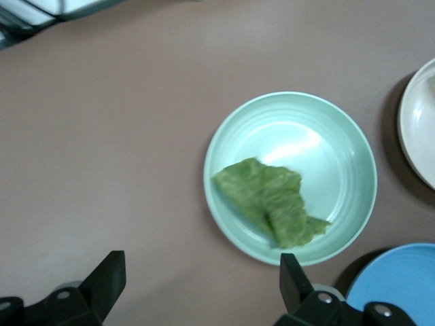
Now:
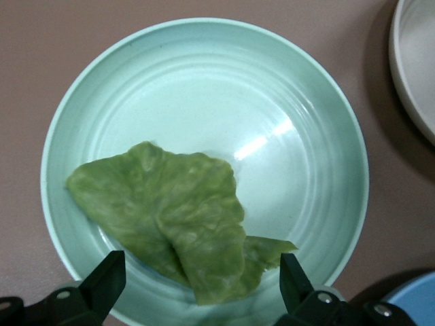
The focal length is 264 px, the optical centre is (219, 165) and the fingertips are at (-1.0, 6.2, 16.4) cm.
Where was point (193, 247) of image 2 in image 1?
[280, 217]
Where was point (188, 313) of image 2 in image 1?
[271, 252]
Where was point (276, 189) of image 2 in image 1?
[322, 191]
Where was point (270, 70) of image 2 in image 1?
[325, 122]
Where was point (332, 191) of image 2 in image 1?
[354, 196]
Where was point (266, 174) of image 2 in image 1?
[317, 182]
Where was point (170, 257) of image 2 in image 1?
[265, 221]
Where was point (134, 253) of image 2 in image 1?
[246, 217]
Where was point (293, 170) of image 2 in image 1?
[332, 181]
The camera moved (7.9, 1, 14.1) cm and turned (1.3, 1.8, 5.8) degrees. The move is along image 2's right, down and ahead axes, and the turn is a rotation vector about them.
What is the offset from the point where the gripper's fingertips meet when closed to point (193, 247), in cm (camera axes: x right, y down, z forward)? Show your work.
Same point in image 1: (280, 217)
Lens distortion: small
With the camera's turn undone = (280, 217) rotated by (-1.3, -1.8, -5.8) degrees = (277, 217)
Disparity in x = 277 - 193 = 84 px
Pixels from centre = 277 - 219 = 58 px
Depth = (focal length * move right - pixels from centre * move ahead) / disparity = (264 * 7.9 - 58 * 14.1) / 84 = (2085.6 - 817.8) / 84 = 1267.8 / 84 = 15.1 cm
Right of the camera = (x - centre x) * depth / focal length = (193 - 219) * 15.1 / 264 = -1.5 cm
Down from the camera = (y - centre y) * depth / focal length = (247 - 165) * 15.1 / 264 = 4.7 cm
Offset = (right, down, depth) - fingertips = (-1.5, 4.7, 15.1) - (-1.0, 6.2, 16.4) = (-0.5, -1.5, -1.3) cm
Between the fingers? maybe
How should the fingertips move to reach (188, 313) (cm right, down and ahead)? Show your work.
Same point in image 1: (271, 252)
Lens distortion: small
With the camera's turn undone = (271, 252) rotated by (-1.3, -1.8, -5.8) degrees = (272, 253)
Disparity in x = 272 - 188 = 84 px
Pixels from centre = 272 - 219 = 53 px
Depth = (focal length * move right - pixels from centre * move ahead) / disparity = (264 * 7.9 - 53 * 14.1) / 84 = (2085.6 - 747.3) / 84 = 1338.3 / 84 = 15.9 cm
Right of the camera = (x - centre x) * depth / focal length = (188 - 219) * 15.9 / 264 = -1.9 cm
Down from the camera = (y - centre y) * depth / focal length = (313 - 165) * 15.9 / 264 = 8.9 cm
Offset = (right, down, depth) - fingertips = (-1.9, 8.9, 15.9) - (-1.0, 6.2, 16.4) = (-0.9, 2.7, -0.5) cm
Between the fingers? no
